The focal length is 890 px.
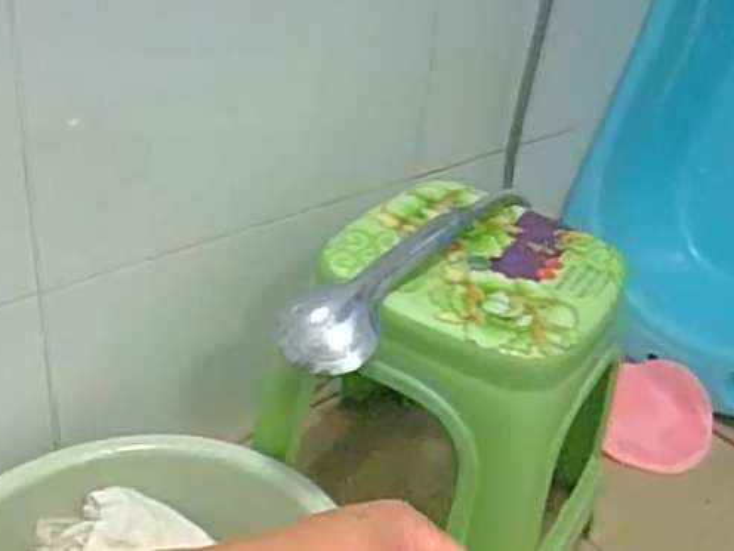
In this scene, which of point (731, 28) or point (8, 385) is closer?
point (8, 385)

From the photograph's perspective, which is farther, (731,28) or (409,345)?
(731,28)

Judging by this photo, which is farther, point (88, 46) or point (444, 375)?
point (88, 46)

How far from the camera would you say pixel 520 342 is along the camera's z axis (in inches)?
26.86

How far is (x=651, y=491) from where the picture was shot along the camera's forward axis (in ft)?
3.363

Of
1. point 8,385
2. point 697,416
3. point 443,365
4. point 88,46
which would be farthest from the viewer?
point 697,416

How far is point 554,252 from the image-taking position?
80.4 cm

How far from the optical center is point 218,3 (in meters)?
0.924

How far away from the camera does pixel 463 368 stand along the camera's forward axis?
2.255ft

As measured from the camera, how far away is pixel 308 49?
3.528 feet

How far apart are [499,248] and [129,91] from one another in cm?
49.8

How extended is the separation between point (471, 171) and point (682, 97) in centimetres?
34.5

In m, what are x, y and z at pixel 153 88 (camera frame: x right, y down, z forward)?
(-0.261, -0.229, 1.095)

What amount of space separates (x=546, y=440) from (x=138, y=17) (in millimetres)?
569

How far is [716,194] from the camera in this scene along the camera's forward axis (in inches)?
46.67

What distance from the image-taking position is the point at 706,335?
1107mm

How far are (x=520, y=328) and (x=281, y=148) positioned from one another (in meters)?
0.669

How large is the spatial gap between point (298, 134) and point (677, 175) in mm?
531

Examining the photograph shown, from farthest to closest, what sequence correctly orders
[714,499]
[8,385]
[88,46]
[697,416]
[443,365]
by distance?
[697,416]
[714,499]
[88,46]
[8,385]
[443,365]

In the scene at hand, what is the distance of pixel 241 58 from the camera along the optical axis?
1.062 m

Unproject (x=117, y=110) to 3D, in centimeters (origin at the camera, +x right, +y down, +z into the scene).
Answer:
(-29.3, -19.4, 105.5)

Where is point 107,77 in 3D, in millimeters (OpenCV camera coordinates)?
(-293, -223, 1012)

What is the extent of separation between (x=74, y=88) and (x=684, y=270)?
0.787m
